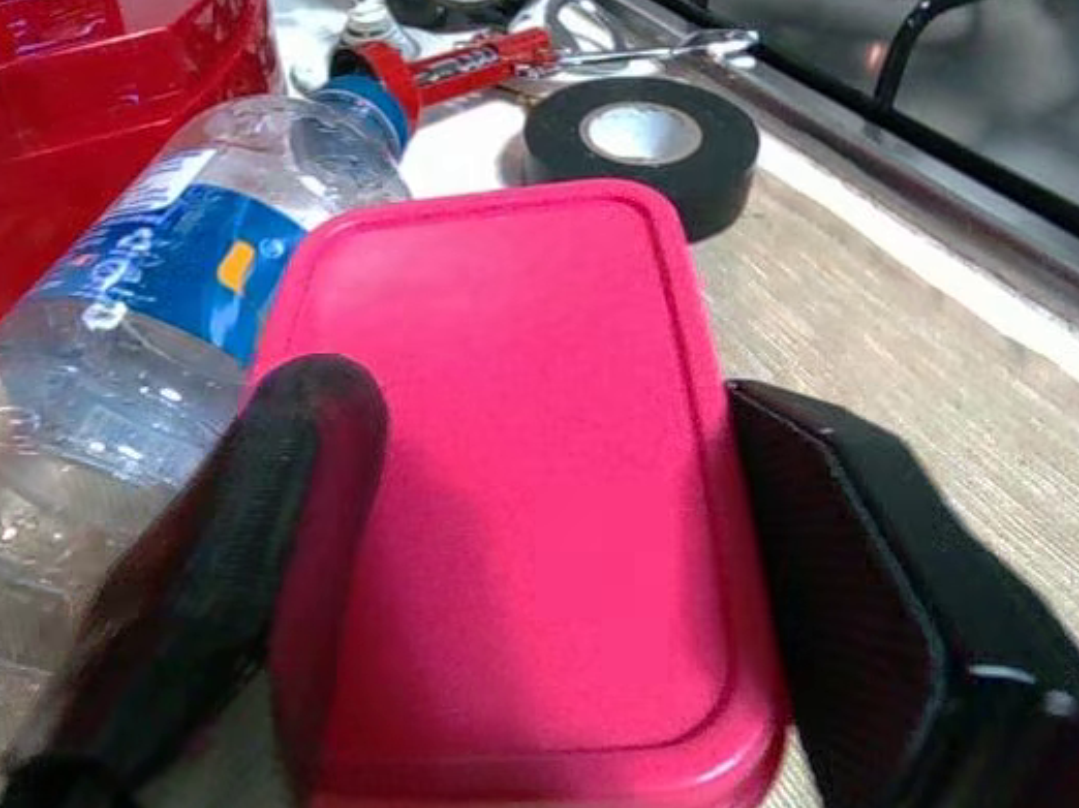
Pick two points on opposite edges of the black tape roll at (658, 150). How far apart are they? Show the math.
Physical size: about 7.4 cm
Edges: (536, 106), (748, 182)
Size in the image = sqrt((748 - 536)^2 + (182 - 106)^2) = 225 px
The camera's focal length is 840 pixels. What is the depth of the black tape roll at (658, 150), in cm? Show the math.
Distance = focal length * physical size / size in the image = 840 * 7.4 / 225 = 27.6 cm
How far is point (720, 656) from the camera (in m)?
0.08
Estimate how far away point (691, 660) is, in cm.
8.1
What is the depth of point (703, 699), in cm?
7.8
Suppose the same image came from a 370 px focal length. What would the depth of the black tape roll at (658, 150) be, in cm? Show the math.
Distance = focal length * physical size / size in the image = 370 * 7.4 / 225 = 12.2 cm
